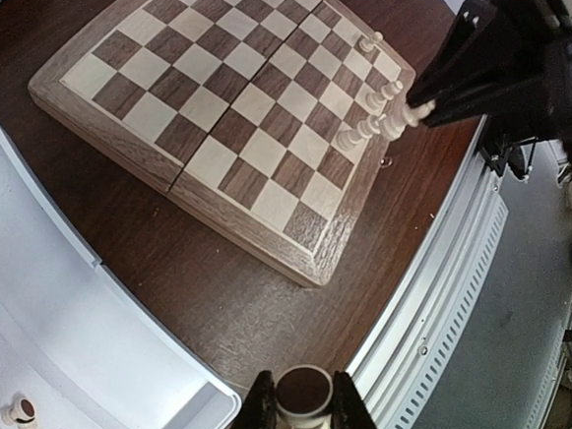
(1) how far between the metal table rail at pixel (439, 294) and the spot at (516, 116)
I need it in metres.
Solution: 0.317
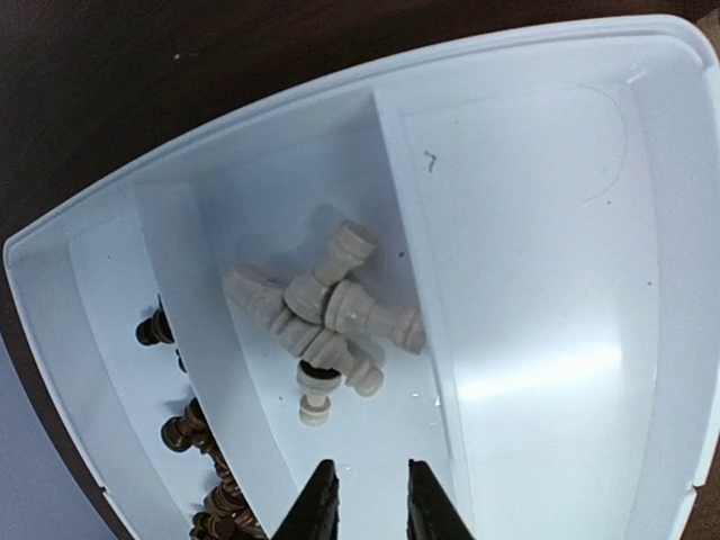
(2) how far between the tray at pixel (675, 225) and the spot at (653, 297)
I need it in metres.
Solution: 0.029
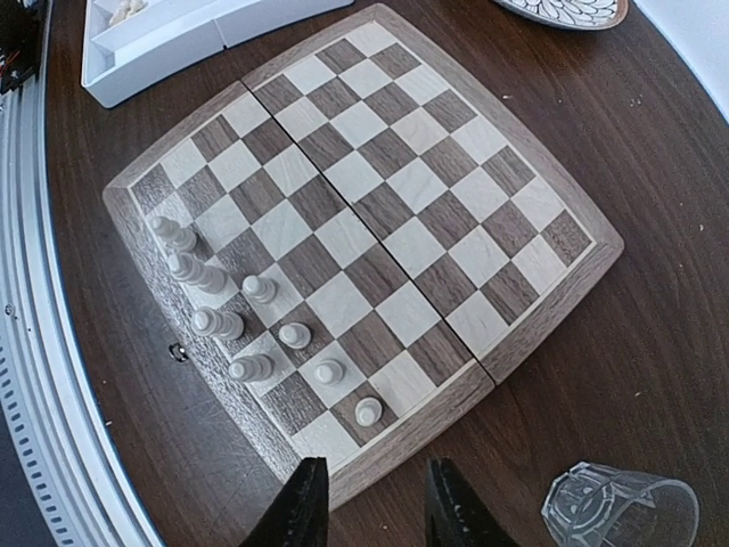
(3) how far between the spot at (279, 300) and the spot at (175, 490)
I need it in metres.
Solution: 0.169
